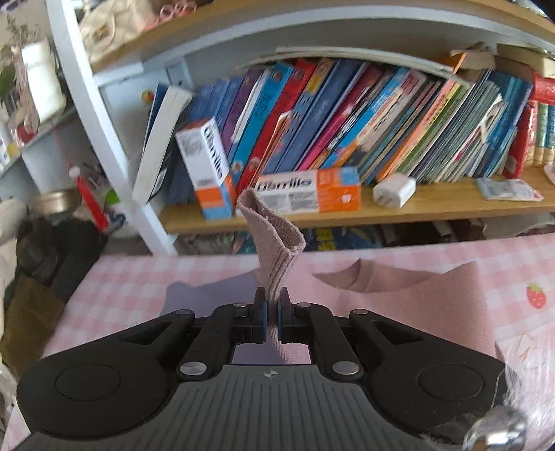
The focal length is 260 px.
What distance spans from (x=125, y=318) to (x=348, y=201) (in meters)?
0.357

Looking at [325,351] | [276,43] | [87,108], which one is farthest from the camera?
[276,43]

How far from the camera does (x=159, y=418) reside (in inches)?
1.49

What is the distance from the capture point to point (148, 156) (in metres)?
0.304

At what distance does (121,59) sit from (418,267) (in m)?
0.468

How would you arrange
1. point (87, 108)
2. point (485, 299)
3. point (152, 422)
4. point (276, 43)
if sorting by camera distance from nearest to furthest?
point (152, 422) < point (485, 299) < point (87, 108) < point (276, 43)

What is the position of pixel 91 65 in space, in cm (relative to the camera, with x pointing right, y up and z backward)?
(-24.6, 23.0, -24.0)

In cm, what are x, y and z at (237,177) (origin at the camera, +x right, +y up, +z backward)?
(-4.8, 8.4, -39.8)

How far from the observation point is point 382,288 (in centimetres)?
25.9

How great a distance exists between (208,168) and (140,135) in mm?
174

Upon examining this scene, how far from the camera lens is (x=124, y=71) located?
305 millimetres

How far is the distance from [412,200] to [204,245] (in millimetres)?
349

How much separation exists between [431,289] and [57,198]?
71.6cm

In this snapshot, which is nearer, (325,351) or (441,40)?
(325,351)

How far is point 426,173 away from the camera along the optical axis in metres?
0.330

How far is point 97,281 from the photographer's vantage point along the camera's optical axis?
40.7 cm

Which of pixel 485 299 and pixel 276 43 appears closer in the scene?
pixel 485 299

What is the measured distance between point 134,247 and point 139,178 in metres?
0.223

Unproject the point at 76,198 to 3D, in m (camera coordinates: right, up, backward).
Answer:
(-0.469, 0.080, -0.503)

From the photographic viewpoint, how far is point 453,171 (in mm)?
319

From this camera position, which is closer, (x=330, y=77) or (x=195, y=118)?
(x=330, y=77)

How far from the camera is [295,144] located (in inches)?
13.86

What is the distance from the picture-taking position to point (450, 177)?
1.072 feet
